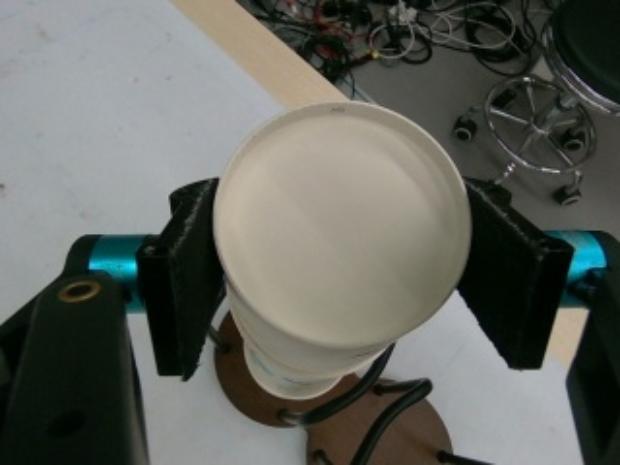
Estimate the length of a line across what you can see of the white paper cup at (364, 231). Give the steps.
True size ≈ 5.6 cm
Endpoints: (223, 264), (468, 207)
Apparent size = √((468 − 223)² + (264 − 207)²) = 252 px
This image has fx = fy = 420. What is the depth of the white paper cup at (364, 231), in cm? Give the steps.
Distance from the camera = focal length × true size ÷ apparent size = 420 × 5.6 ÷ 252 = 9.3 cm
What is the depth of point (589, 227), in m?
1.210
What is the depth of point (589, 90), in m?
0.832
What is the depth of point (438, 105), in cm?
133.0
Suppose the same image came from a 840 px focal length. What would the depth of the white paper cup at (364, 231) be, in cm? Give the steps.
Distance from the camera = focal length × true size ÷ apparent size = 840 × 5.6 ÷ 252 = 18.7 cm
